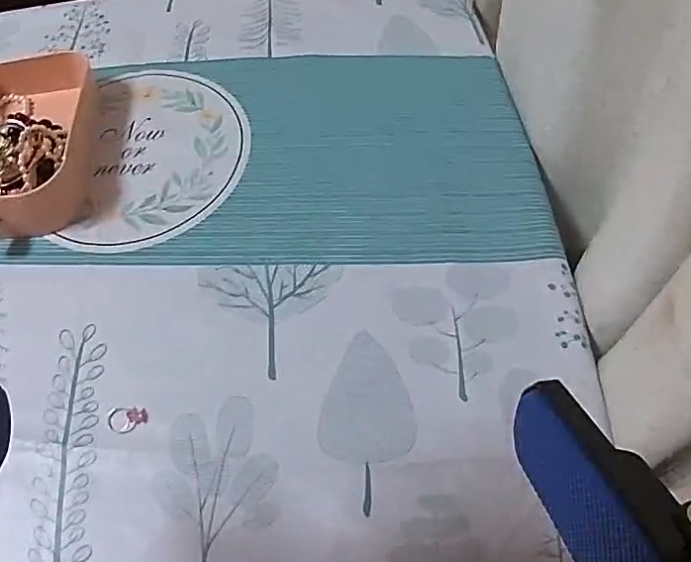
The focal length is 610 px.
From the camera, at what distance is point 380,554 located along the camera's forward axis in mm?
327

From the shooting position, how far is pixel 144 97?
1.684 ft

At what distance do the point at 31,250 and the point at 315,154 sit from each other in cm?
23.9

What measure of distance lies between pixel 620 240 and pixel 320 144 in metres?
0.248

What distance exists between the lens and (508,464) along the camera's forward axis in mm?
355

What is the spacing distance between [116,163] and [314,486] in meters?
0.305

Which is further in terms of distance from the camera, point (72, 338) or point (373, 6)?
point (373, 6)

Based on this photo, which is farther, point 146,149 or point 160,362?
point 146,149

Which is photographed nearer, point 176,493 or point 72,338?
point 176,493

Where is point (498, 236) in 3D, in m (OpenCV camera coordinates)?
(0.114, -0.031, 0.442)

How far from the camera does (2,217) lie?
40.8 centimetres

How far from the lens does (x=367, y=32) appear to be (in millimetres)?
570

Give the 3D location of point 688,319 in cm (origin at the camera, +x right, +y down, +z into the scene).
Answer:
(17.8, 2.4, 27.8)

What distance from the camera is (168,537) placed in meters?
0.325

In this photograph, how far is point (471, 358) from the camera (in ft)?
1.286

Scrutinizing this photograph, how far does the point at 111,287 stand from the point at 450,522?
0.277 metres

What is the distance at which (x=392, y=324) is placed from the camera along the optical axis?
15.92 inches
